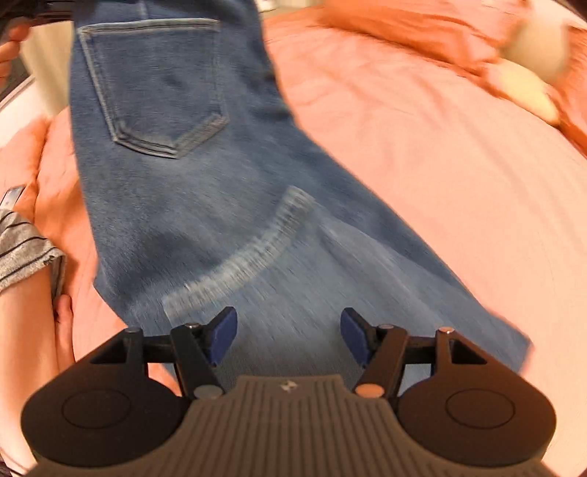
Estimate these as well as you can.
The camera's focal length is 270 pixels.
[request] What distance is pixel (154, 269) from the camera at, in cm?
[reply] 19.5 cm
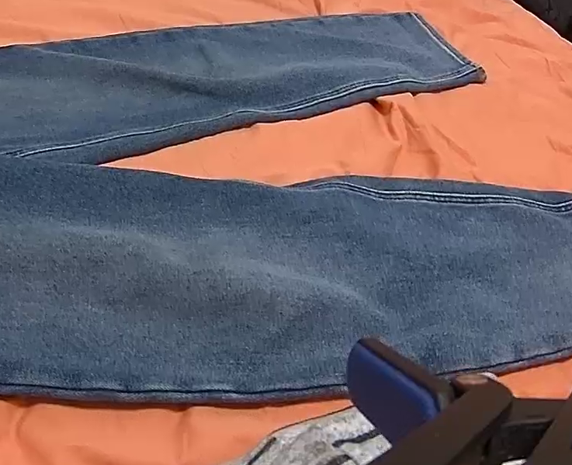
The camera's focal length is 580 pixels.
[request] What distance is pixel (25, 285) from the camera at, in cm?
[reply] 39.2 cm
